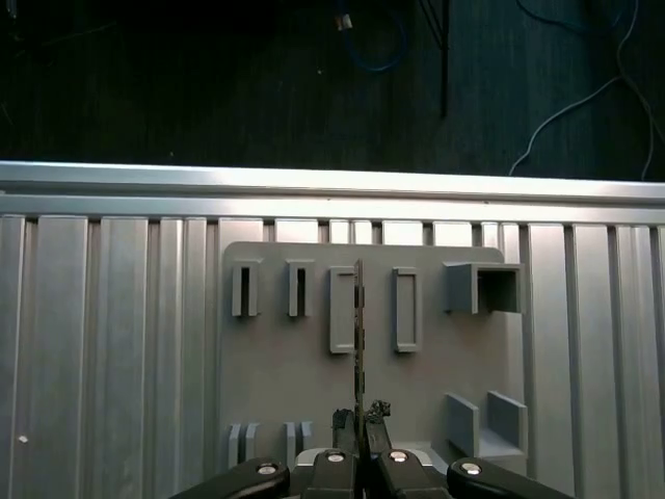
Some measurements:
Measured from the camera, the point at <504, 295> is 11.2 in away.
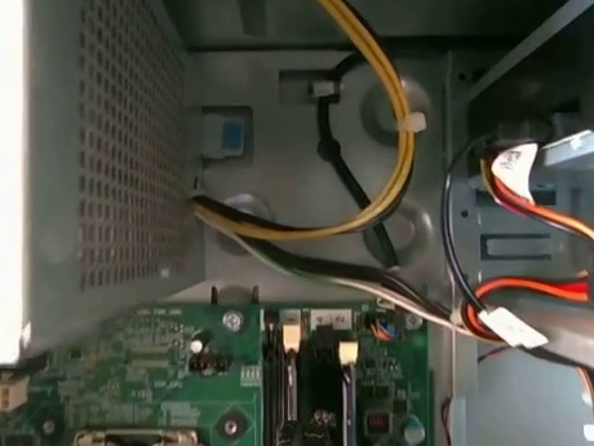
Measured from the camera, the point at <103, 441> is 7.9 in away.
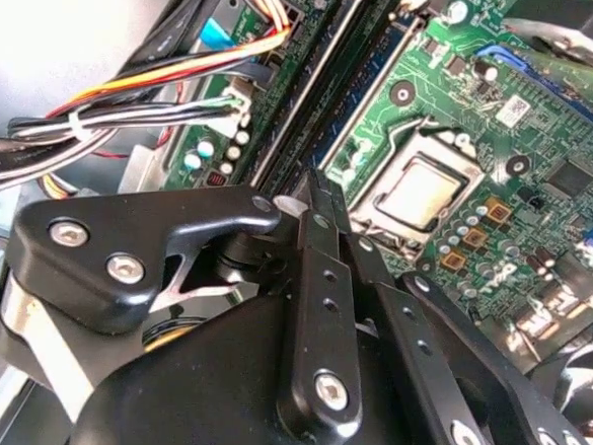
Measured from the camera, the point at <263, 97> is 7.3 in away.
